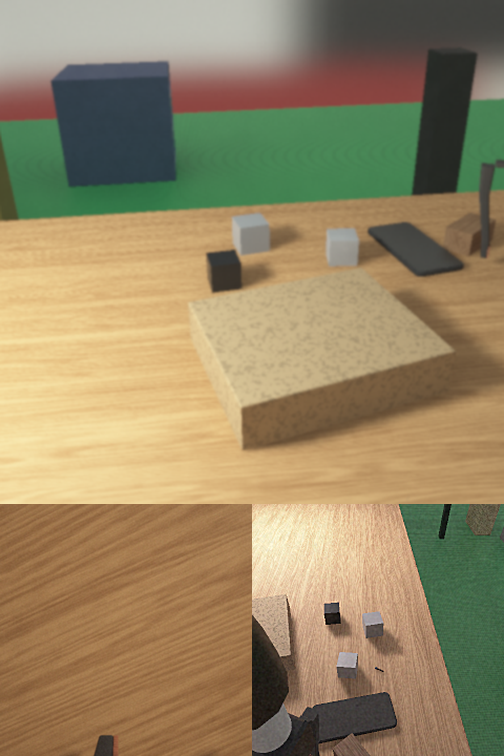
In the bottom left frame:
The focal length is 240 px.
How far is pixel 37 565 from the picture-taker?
11.2 centimetres

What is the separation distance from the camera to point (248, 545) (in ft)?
0.380

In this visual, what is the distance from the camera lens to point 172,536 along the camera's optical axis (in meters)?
0.114

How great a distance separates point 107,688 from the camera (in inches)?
4.77

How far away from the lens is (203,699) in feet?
0.409

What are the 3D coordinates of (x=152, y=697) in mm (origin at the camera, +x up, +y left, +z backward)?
(-34, -14, -123)

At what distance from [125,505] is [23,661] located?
8.5 cm

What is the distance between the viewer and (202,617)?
0.119 meters

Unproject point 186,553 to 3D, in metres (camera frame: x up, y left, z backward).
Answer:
(0.035, -0.028, -0.115)

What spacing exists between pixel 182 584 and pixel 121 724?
0.076m

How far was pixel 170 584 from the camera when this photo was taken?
116mm

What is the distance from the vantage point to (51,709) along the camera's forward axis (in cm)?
12.1

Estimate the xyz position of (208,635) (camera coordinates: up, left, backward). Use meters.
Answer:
(-0.003, -0.040, -0.120)

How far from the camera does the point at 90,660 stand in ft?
0.390
